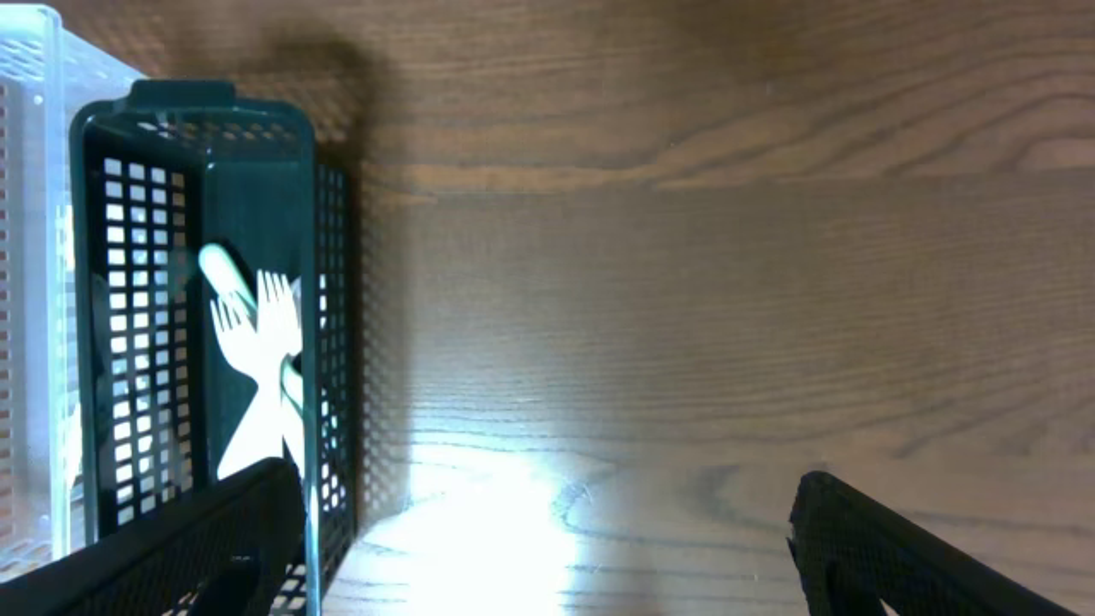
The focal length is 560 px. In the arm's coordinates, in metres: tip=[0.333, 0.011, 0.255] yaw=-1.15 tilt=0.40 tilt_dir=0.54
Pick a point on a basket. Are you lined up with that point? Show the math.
Basket: at (199, 173)
Spot straight below the gripper: (564, 345)
Gap right in the picture ~ -0.239 m
Gap up in the picture ~ 0.110 m
Picture right, in the arm's axes = (cos(yaw), sin(yaw)) = (cos(-1.15), sin(-1.15)) = (0.408, -0.913)
Picture up, in the arm's axes = (-sin(yaw), cos(yaw)) = (0.913, 0.408)
Move = gap right * picture right + gap up * picture up = -0.239 * (0.408, -0.913) + 0.110 * (0.913, 0.408) = (0.003, 0.263) m
New position = tip + move = (0.333, 0.011) + (0.003, 0.263) = (0.336, 0.274) m
Length of the move = sqrt(0.003**2 + 0.263**2) = 0.263 m
Lined up (within 0.02 m)? 0.263 >= 0.02, so no
